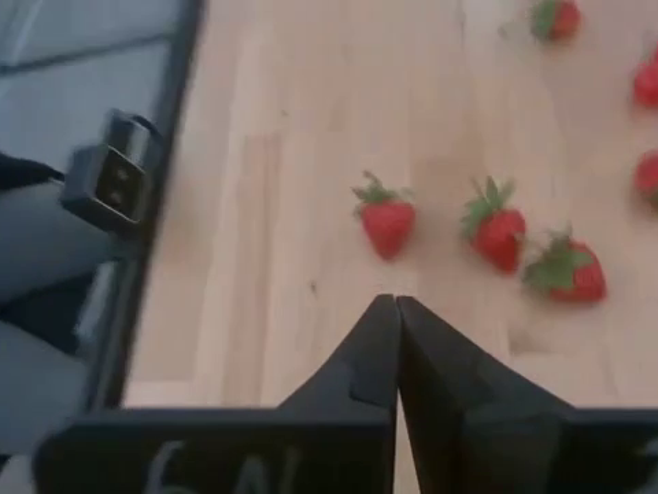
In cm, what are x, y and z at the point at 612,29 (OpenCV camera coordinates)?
(19.6, -15.1, 29.3)

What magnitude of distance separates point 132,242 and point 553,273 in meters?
0.280

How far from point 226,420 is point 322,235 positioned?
26.3 cm

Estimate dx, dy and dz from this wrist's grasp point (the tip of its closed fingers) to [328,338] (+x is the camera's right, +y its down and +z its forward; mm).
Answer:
(-18, 36, 160)

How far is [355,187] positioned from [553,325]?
5.93 inches

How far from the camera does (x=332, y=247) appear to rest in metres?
0.292

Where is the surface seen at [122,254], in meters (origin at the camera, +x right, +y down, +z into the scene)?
(-0.149, 0.005, 0.332)

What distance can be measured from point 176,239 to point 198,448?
317mm

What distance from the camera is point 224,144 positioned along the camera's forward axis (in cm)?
35.9

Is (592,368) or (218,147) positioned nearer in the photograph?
(592,368)

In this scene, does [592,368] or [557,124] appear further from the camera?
[557,124]

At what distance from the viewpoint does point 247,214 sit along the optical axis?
1.063ft

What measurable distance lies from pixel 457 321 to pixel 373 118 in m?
0.161

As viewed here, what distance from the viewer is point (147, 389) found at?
11.52 inches

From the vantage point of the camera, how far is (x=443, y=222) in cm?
27.5

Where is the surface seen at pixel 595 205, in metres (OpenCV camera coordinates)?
(0.156, -0.025, 0.250)

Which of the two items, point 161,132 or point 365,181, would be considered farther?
point 161,132

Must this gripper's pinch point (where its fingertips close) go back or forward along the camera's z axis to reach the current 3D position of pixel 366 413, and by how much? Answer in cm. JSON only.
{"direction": "back", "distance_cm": 5.4}

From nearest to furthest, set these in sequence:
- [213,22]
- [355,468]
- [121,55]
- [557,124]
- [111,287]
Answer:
1. [355,468]
2. [557,124]
3. [111,287]
4. [213,22]
5. [121,55]

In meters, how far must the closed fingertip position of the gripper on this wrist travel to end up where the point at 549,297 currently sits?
0.163

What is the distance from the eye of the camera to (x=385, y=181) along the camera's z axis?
0.300 meters

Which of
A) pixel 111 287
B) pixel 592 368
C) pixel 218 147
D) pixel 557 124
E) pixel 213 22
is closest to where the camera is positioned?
pixel 592 368

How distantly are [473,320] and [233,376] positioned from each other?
0.148 m

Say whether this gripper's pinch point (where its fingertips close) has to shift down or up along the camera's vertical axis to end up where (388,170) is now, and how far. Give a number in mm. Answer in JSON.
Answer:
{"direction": "up", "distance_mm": 70}

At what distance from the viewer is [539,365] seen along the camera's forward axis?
22.6 centimetres

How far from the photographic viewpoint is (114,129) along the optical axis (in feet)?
1.098

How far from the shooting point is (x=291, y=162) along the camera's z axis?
0.331 m
